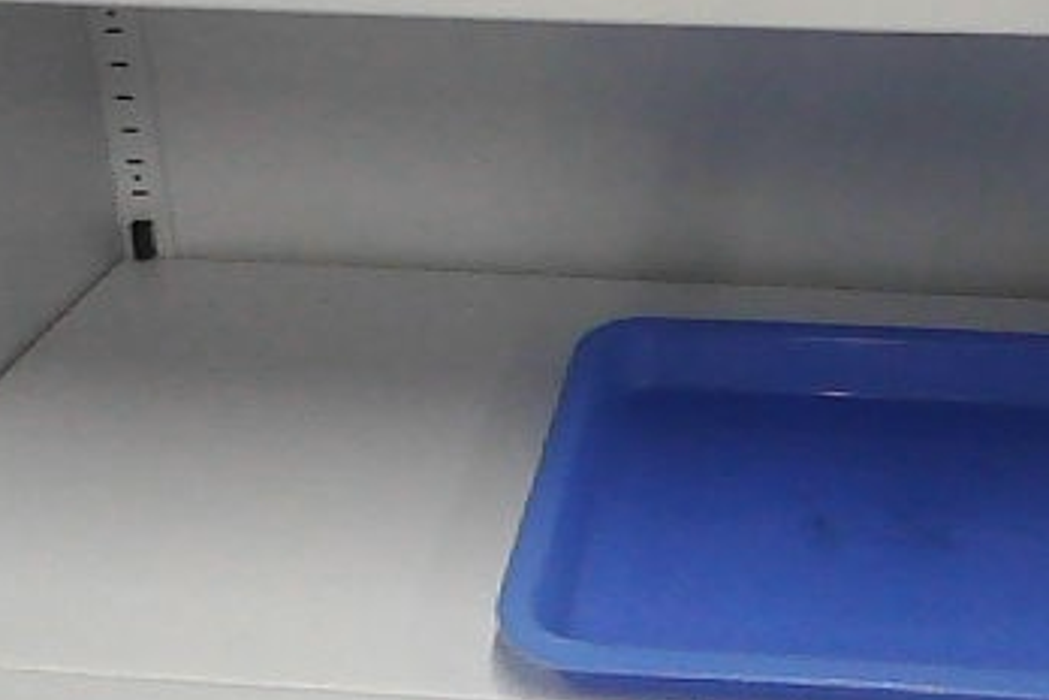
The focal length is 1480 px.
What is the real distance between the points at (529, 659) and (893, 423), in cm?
23.6
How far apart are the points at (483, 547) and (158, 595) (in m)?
0.135
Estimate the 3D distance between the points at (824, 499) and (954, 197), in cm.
25.3
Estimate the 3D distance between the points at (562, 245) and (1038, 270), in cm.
28.2
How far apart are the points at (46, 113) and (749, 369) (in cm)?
40.1
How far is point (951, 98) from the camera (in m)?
0.829
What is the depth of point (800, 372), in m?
0.753
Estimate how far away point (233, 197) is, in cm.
89.8
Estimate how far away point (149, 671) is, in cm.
57.4
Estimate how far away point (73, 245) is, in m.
0.835
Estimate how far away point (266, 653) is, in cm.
58.2
